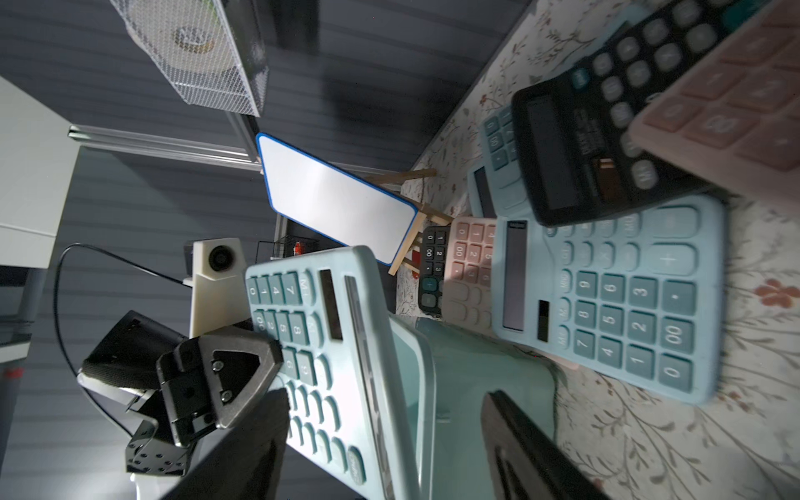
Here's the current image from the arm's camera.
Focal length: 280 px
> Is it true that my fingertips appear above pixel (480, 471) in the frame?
Yes
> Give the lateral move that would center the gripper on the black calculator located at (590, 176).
5.3 inches right
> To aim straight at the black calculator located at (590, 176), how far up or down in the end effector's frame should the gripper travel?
1.7 inches up
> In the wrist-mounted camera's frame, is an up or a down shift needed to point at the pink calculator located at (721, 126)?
Up
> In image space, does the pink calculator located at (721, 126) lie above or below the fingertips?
Above
